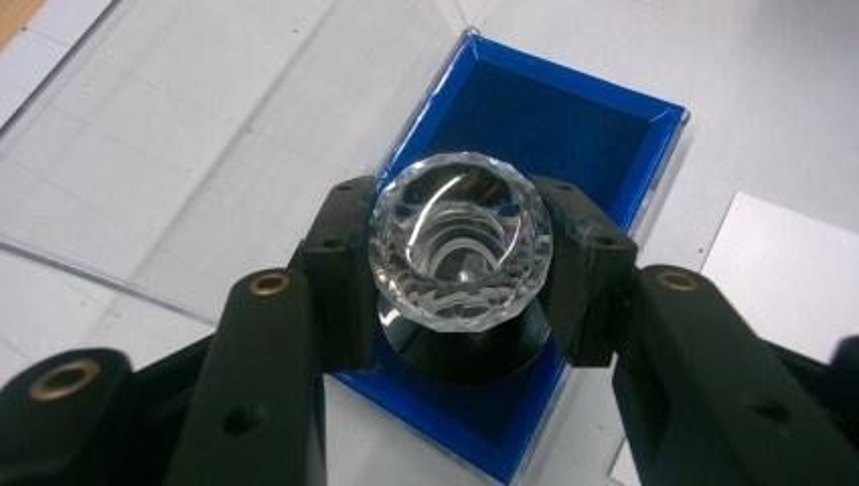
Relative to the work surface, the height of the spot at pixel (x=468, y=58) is 0.016 m.
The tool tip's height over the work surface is 0.051 m.
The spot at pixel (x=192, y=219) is 0.000 m above the work surface.
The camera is 0.152 m above the work surface.
